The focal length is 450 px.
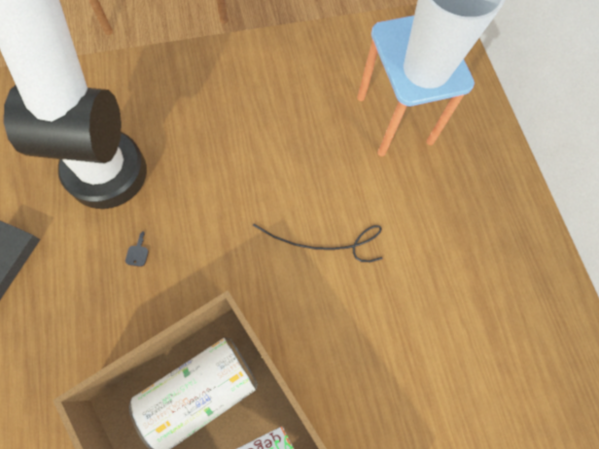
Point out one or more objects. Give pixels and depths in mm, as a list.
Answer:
- cup (446, 32): 424 mm
- can (191, 397): 451 mm
- key (137, 253): 567 mm

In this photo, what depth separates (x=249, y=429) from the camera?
1.648 ft

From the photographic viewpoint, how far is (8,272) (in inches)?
21.14

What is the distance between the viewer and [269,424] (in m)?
0.505

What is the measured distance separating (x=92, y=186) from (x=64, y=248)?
0.290ft

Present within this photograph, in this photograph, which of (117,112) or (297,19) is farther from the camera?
(297,19)

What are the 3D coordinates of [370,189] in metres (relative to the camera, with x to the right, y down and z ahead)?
(0.099, -0.049, 0.616)

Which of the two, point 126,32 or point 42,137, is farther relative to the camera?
point 126,32

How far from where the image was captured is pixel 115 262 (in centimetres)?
56.5

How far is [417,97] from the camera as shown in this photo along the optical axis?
20.03 inches

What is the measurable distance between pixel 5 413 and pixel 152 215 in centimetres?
27.8

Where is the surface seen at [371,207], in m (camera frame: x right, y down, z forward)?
(0.099, -0.023, 0.606)

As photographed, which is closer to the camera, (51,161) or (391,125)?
(391,125)

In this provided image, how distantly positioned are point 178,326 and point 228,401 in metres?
0.094

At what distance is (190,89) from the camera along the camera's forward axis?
0.660 meters

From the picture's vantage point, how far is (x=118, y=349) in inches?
20.84

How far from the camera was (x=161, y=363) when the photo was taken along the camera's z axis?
52.3 centimetres

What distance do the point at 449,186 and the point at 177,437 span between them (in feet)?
1.515
